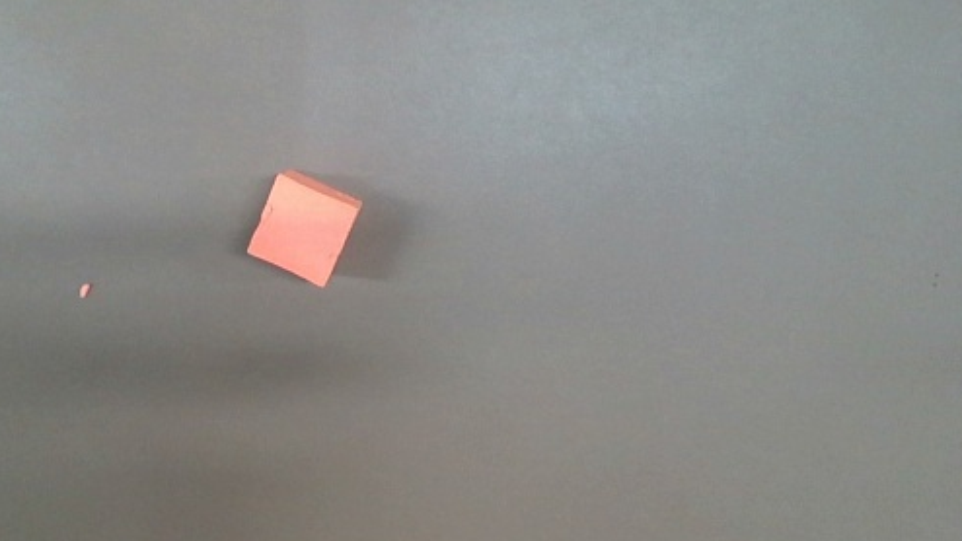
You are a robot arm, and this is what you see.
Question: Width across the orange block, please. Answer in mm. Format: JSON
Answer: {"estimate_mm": 63}

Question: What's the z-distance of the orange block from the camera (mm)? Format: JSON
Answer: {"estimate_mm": 520}

